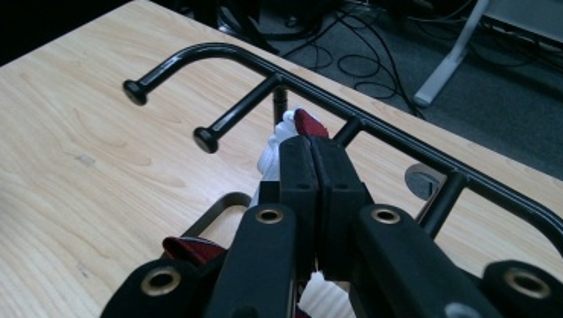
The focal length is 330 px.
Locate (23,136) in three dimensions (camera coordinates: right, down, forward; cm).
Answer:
(-29.8, -2.6, 37.7)

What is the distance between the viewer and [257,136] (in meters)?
0.383

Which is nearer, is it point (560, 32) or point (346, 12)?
point (560, 32)

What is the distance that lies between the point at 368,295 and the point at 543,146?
150.6cm

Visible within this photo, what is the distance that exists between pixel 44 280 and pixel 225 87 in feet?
0.919

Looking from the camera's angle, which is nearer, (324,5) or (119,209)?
(119,209)

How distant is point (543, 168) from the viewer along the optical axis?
1.165 metres

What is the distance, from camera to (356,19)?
1.728 metres

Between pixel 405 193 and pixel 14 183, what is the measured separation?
40.3cm

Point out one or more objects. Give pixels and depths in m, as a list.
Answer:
- bar [384, 131]: 0.136 m

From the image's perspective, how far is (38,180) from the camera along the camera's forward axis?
0.342 metres

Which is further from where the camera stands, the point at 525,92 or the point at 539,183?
the point at 525,92

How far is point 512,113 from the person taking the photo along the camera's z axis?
4.364 ft

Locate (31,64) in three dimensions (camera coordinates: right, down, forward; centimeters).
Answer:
(-35.0, -13.2, 45.5)

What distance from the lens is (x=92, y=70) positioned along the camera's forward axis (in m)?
0.449

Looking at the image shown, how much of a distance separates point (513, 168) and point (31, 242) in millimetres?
493

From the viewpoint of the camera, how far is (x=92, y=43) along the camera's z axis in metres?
0.487

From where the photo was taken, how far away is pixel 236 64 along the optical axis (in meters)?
0.462
